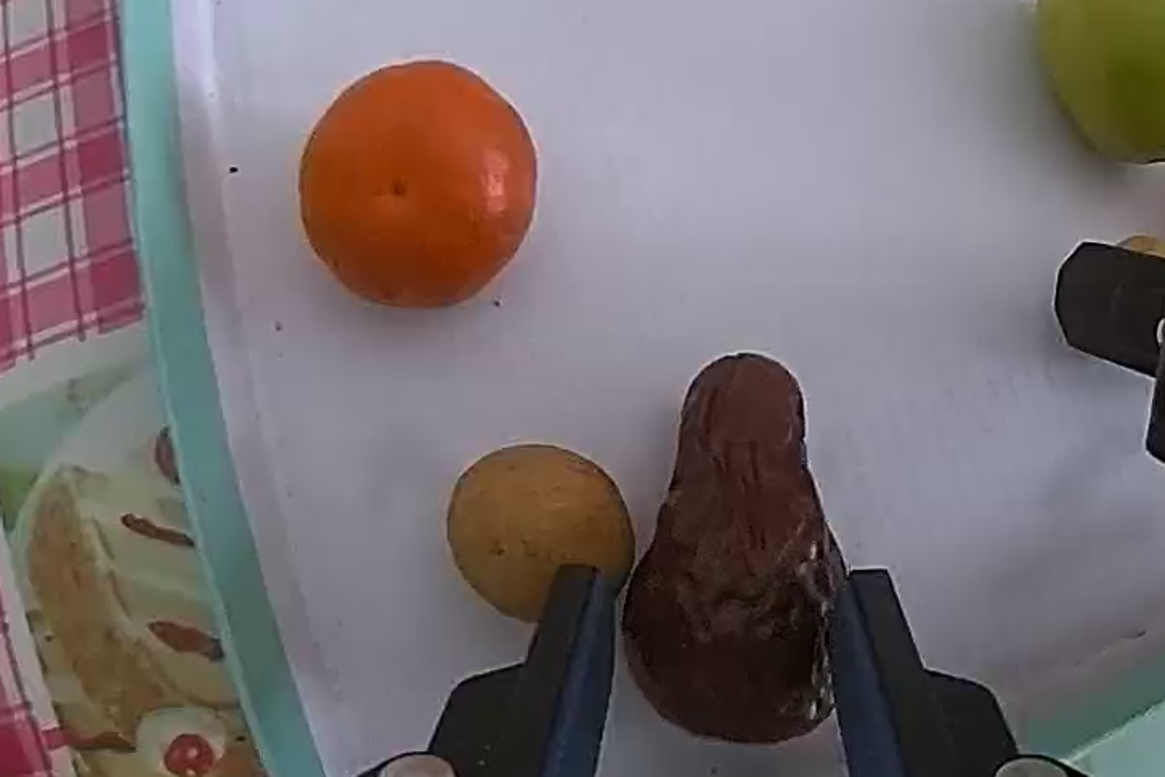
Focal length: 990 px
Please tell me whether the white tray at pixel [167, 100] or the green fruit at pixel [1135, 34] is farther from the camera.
green fruit
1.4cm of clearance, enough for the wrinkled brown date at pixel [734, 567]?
No.
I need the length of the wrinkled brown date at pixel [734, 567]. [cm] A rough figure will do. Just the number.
5
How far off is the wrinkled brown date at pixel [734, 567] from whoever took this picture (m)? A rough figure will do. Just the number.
0.12
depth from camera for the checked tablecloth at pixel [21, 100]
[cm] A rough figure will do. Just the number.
15
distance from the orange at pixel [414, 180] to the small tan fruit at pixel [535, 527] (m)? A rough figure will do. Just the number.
0.05
